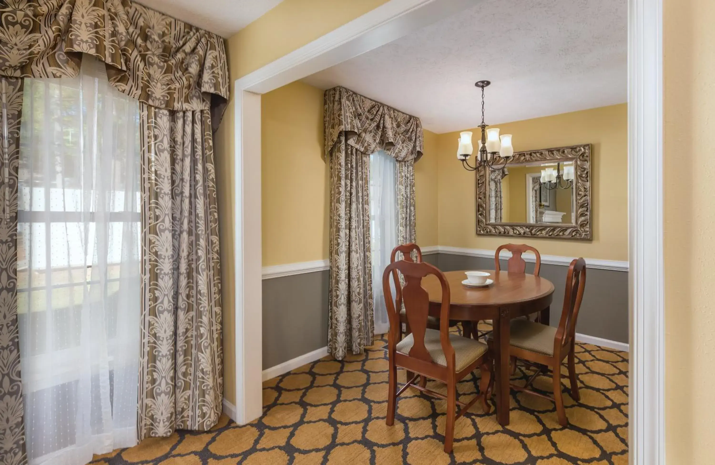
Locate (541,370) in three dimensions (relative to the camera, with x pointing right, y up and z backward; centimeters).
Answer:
(137, -103, -262)

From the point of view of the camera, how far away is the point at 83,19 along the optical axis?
1.70 m

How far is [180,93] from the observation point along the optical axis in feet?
6.80

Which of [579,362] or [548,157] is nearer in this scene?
[579,362]

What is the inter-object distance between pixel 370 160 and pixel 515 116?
5.73 ft

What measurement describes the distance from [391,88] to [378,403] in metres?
2.62

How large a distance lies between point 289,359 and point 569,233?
3178mm

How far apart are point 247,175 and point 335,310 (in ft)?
5.24

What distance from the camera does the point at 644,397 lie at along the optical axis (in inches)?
31.8

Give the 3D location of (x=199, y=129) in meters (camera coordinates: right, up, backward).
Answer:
(-0.99, 0.64, -2.18)

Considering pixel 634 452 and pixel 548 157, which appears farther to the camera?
pixel 548 157

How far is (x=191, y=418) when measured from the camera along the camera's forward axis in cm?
214

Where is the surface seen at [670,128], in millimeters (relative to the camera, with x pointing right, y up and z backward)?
(688, 230, -770)

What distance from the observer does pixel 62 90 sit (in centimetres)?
178

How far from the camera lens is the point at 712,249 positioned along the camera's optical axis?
0.72m

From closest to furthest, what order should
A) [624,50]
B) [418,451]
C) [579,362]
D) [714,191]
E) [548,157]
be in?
[714,191], [418,451], [624,50], [579,362], [548,157]

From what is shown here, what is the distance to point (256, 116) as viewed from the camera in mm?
2256

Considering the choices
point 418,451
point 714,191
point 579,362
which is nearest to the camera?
point 714,191

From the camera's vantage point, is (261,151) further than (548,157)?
No

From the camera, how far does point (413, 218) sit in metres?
4.23

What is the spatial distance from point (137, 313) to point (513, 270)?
3094mm

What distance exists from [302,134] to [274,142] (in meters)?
0.33

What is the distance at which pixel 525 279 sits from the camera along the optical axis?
115 inches
